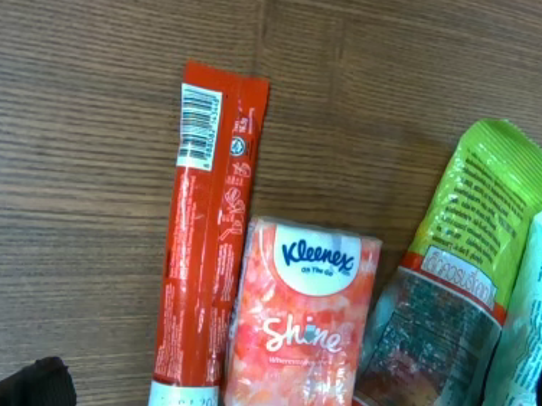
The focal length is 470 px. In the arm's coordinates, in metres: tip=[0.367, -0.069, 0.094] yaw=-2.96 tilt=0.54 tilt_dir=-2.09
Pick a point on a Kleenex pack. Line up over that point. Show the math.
Kleenex pack: at (300, 316)
Where the gripper would land: (219, 290)
Gap right in the picture ≈ 0.028 m
Gap up in the picture ≈ -0.009 m
Picture right, in the arm's axes = (cos(yaw), sin(yaw)) = (cos(-2.96), sin(-2.96)) = (-0.984, -0.181)
Picture up, in the arm's axes = (-sin(yaw), cos(yaw)) = (0.181, -0.984)
Move = gap right * picture right + gap up * picture up = 0.028 * (-0.984, -0.181) + (-0.009) * (0.181, -0.984) = (-0.029, 0.004) m
New position = tip + move = (0.367, -0.069) + (-0.029, 0.004) = (0.338, -0.065) m
Length of the move = sqrt((-0.029)^2 + 0.004^2) = 0.029 m
Lined up to begin with (within 0.02 m)? 0.029 >= 0.02, so no
